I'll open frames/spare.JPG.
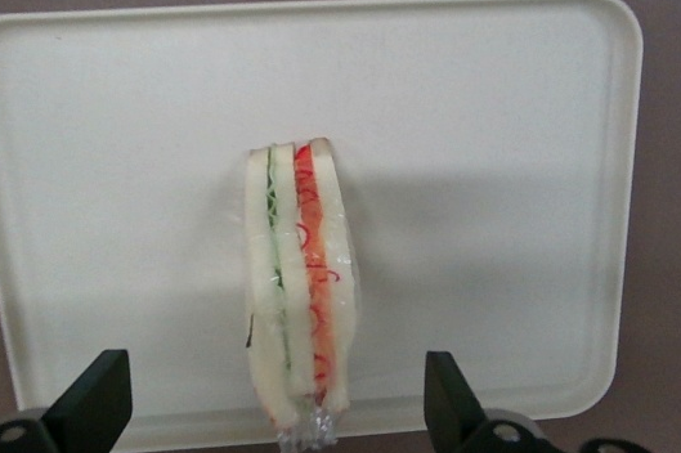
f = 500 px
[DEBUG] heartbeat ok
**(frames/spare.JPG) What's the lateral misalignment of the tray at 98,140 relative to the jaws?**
11.1 cm to the left

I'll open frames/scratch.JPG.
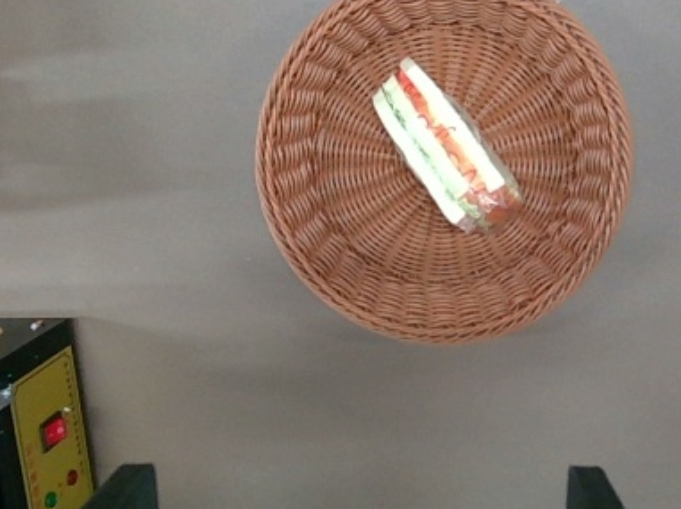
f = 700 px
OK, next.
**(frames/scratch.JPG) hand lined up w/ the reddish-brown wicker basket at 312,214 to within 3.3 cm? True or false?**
false

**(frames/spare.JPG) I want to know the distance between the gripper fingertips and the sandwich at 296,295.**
6.6 cm

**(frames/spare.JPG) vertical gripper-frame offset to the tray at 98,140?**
6.4 cm up

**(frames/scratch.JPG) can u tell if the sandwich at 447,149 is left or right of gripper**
right

